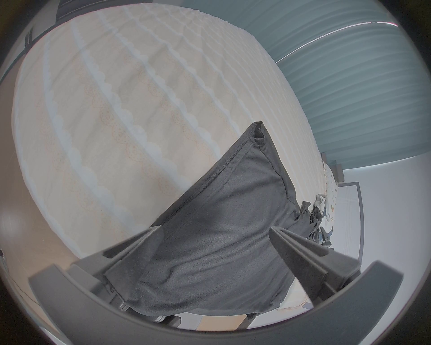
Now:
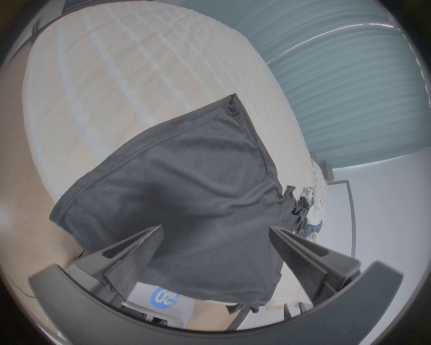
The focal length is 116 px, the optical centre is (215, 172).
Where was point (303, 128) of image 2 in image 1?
[314, 129]
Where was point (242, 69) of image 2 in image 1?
[259, 79]
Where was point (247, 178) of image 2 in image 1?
[271, 211]
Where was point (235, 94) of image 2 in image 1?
[261, 122]
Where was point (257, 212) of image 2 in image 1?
hidden
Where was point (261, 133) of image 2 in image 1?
[282, 156]
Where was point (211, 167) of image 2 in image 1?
[242, 214]
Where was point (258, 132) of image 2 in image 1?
[279, 156]
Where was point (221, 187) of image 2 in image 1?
[250, 229]
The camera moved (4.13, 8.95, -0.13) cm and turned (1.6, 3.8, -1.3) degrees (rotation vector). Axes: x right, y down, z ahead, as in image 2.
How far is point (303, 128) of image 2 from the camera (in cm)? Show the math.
Same point in image 1: (314, 129)
Lens distortion: too large to triangulate
Depth ≈ 126.4 cm
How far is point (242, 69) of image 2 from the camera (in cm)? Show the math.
Same point in image 1: (259, 79)
Lens distortion: too large to triangulate
Depth ≈ 37.5 cm
